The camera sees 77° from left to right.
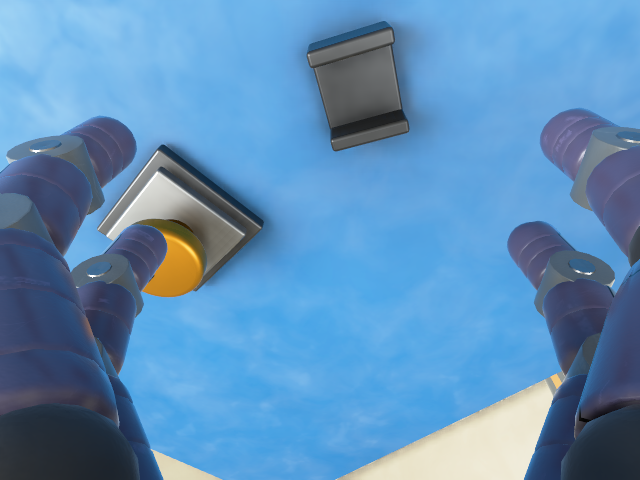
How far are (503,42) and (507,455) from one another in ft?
5.42

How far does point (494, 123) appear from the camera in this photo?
9.15 inches

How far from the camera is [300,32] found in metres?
0.21

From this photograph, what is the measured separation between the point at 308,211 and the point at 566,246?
0.16 meters

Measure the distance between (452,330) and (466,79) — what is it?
0.651 ft

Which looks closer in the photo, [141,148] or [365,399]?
[141,148]

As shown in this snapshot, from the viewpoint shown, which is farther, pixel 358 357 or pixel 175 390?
pixel 175 390

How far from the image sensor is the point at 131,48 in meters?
0.21

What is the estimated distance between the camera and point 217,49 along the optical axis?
0.21 metres

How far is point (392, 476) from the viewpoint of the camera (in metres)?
1.77

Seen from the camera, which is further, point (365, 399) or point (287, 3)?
point (365, 399)

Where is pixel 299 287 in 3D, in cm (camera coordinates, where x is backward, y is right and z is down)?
(-30.6, -1.6, 3.6)

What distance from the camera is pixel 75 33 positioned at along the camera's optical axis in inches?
8.25

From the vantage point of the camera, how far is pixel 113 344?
0.383ft

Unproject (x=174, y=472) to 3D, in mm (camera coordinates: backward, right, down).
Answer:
(-1812, -658, 1051)

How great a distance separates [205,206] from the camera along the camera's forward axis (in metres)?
0.25

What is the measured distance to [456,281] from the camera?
300 millimetres

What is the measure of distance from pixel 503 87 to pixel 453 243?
0.10 m

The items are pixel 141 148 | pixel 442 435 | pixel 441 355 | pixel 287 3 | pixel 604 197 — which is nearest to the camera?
pixel 604 197

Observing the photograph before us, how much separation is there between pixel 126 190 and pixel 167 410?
0.831 feet

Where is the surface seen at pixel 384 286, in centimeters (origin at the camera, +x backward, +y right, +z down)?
(-30.4, 4.9, 3.5)

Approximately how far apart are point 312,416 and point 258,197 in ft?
0.82

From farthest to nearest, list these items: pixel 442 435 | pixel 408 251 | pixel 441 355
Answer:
pixel 442 435, pixel 441 355, pixel 408 251
